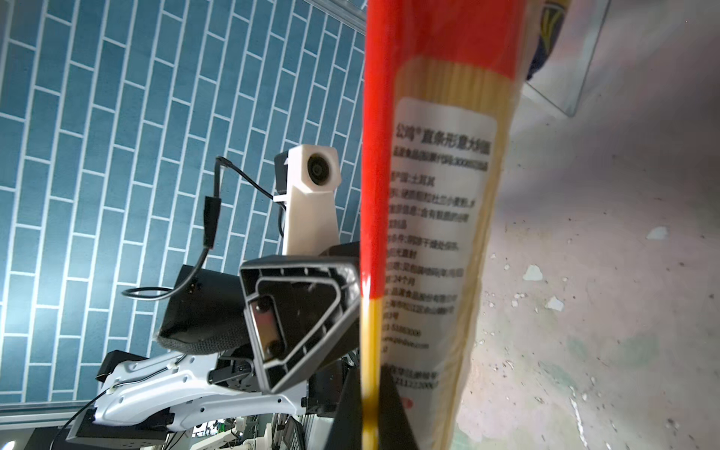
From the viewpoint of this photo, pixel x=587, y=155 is 9.9 inches away.
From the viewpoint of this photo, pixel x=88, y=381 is 22.8 inches away.
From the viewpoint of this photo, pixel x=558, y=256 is 10.2 inches away.
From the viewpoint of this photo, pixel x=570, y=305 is 9.5 inches away.
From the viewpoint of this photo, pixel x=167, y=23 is 21.0 inches away.
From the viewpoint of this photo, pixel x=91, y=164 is 20.4 inches away.
